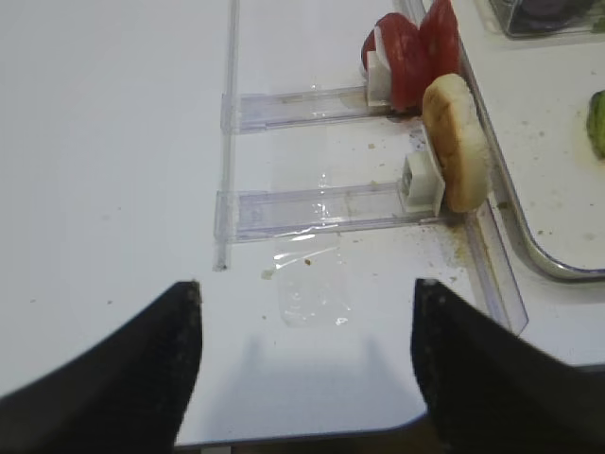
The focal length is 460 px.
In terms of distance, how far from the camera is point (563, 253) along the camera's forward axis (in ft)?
0.97

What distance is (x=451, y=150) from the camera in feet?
0.87

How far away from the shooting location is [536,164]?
336 mm

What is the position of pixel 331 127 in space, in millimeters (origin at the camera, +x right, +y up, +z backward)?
(22, 63, -375)

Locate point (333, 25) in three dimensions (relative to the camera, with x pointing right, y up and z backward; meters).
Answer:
(0.028, 0.173, -0.447)

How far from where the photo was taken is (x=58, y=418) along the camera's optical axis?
0.199 ft

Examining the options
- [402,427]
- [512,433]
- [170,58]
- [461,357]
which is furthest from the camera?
[170,58]

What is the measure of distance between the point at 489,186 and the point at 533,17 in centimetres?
22.7

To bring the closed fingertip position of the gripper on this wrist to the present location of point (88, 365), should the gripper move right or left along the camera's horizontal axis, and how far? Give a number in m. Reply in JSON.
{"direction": "left", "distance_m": 0.037}

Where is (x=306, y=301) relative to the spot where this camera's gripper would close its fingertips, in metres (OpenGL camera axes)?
(0.001, -0.033, -0.173)

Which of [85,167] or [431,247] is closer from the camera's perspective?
[431,247]

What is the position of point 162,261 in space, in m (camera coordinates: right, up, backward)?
(-0.097, -0.039, -0.318)

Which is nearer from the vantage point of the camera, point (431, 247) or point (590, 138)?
point (431, 247)

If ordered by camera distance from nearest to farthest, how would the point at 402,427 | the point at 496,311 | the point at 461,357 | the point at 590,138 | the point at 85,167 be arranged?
1. the point at 461,357
2. the point at 402,427
3. the point at 496,311
4. the point at 590,138
5. the point at 85,167

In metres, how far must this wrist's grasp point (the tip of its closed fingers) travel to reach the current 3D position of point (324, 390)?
0.16

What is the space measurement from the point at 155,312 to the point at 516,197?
0.888 ft

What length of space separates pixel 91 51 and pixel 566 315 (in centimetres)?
45.7

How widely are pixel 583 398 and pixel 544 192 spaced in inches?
11.38

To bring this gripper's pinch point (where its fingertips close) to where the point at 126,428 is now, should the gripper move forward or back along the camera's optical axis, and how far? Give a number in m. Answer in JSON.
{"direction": "back", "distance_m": 0.047}

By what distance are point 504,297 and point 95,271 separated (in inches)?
10.52

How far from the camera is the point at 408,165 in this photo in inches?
11.69

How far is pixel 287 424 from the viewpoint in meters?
0.26

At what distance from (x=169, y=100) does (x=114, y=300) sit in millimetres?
184

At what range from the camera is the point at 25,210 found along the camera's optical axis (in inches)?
13.83

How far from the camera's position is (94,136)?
1.276 ft

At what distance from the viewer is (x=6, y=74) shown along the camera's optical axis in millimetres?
445

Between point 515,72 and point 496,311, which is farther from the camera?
point 515,72
